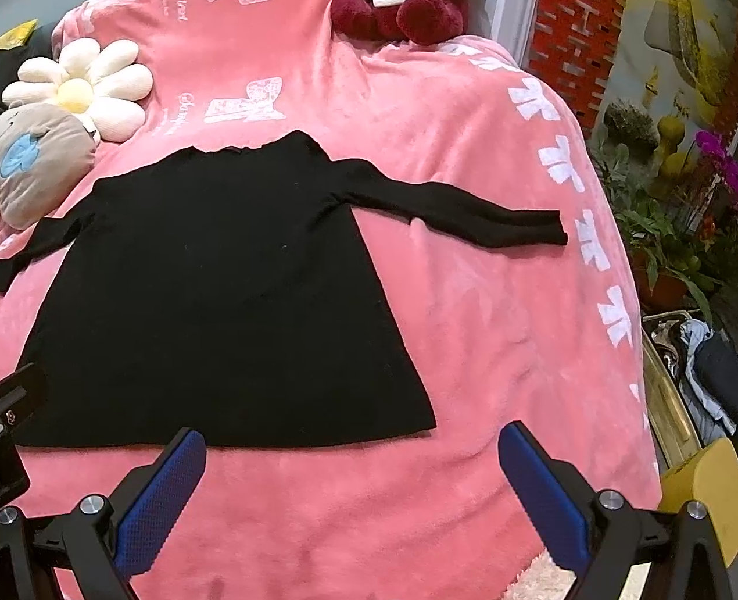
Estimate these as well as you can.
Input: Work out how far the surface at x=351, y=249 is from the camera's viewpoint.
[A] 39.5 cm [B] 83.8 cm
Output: A
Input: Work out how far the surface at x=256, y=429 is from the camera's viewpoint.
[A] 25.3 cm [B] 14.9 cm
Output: A
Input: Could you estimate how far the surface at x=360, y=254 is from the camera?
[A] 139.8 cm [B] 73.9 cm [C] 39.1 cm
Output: C
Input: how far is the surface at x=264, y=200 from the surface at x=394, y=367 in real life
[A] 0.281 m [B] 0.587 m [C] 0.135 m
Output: A
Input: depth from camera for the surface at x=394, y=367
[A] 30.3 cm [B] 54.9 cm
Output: A
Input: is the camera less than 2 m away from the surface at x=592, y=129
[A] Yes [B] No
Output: A
